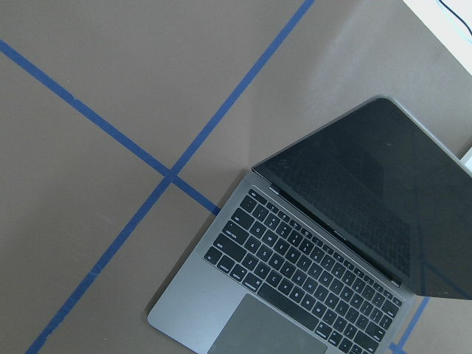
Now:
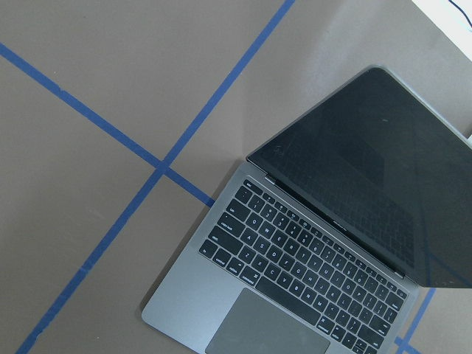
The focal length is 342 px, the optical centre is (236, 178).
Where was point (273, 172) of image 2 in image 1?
[278, 183]
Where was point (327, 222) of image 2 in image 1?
[328, 231]
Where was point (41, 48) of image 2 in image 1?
[56, 57]
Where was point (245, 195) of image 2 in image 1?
[250, 204]
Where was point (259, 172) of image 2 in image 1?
[264, 183]
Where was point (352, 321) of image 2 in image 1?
[348, 327]
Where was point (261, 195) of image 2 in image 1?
[265, 205]
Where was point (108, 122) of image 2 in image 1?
[119, 131]
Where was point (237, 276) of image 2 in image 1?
[240, 283]
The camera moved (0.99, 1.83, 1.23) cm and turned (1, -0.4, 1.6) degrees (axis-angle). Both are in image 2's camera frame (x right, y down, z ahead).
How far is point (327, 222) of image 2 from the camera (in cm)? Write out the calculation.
Same point in image 1: (328, 231)
Lens distortion: small
Corrected for the turn = (328, 231) rotated by (-1, 0.4, -1.6) degrees = (332, 235)
Disparity in y = 235 - 222 = 13 px
Pixels from centre = 235 - 178 = 57 px
Depth = (focal length * move down - pixels from centre * move ahead) / disparity = (342 * 1.83 - 57 * 1.23) / 13 = (625.86 - 70.11) / 13 = 555.75 / 13 = 42.8 cm
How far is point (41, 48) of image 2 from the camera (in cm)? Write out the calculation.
Same point in image 1: (56, 57)
Lens distortion: small
Corrected for the turn = (56, 57) rotated by (-1, 0.4, -1.6) degrees = (57, 69)
Disparity in y = 69 - 48 = 21 px
Pixels from centre = 69 - 178 = -109 px
Depth = (focal length * move down - pixels from centre * move ahead) / disparity = (342 * 1.83 - (-109) * 1.23) / 21 = (625.86 - (-134.07)) / 21 = 759.93 / 21 = 36.2 cm
